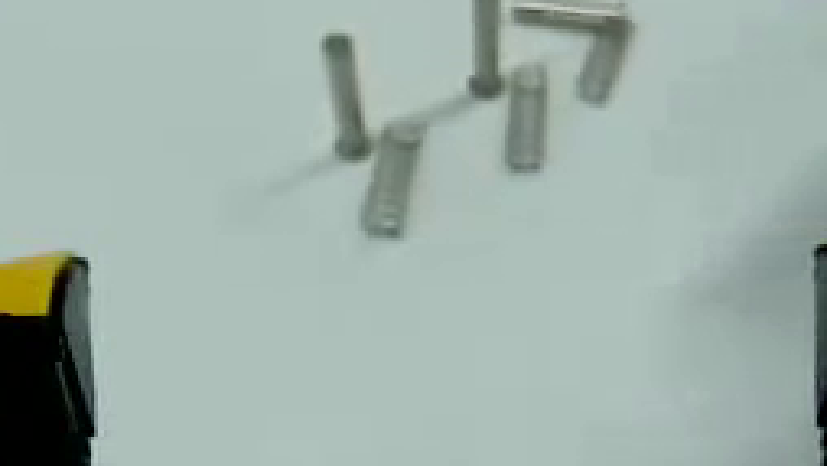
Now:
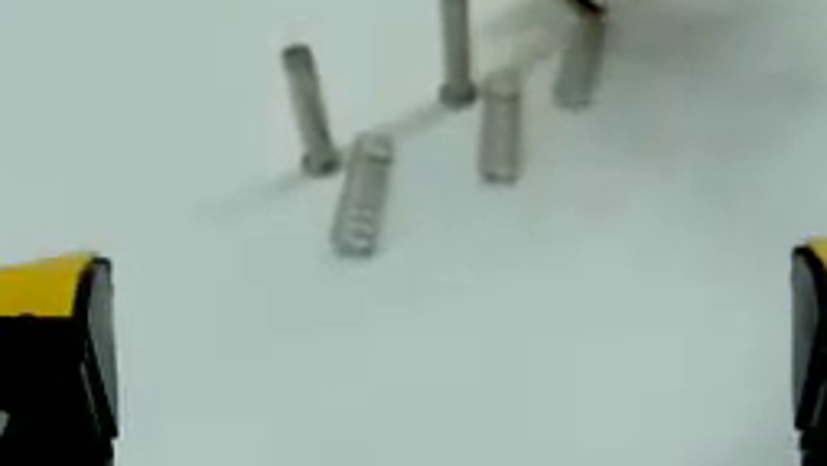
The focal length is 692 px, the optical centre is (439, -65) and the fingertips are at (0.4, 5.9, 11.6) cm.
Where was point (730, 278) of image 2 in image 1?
[746, 272]
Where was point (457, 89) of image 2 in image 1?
[485, 81]
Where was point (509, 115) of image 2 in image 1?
[535, 107]
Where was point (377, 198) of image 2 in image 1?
[405, 182]
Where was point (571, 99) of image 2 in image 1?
[594, 93]
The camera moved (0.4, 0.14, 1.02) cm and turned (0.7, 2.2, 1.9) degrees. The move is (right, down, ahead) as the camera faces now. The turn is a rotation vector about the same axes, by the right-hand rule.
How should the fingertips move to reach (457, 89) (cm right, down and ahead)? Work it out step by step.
In image 1: (485, 81)
Lens distortion: small
With the camera's turn undone = (485, 81) rotated by (-0.7, -2.2, -1.9) degrees = (463, 88)
Shift in x = 463 - 457 = 6 px, too small to triangulate
Depth ≈ 29.4 cm
Right of the camera ≈ 0.8 cm
Down from the camera ≈ 6.7 cm
From the fingertips = (right, down, depth) - fingertips = (0.8, 6.7, 29.4) - (0.4, 5.9, 11.6) = (0.4, 0.8, 17.8) cm
If I closed now, would that point be between the fingertips? no
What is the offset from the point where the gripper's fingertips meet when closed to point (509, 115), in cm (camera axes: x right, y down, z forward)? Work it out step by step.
In image 1: (535, 107)
Lens distortion: small
With the camera's turn undone = (535, 107) rotated by (-0.7, -2.2, -1.9) degrees = (514, 112)
Shift in x = 514 - 509 = 5 px, too small to triangulate
Depth ≈ 27.9 cm
Right of the camera ≈ 2.9 cm
Down from the camera ≈ 7.5 cm
From the fingertips = (right, down, depth) - fingertips = (2.9, 7.5, 27.9) - (0.4, 5.9, 11.6) = (2.5, 1.6, 16.3) cm
If I closed now, would that point be between the fingertips? no
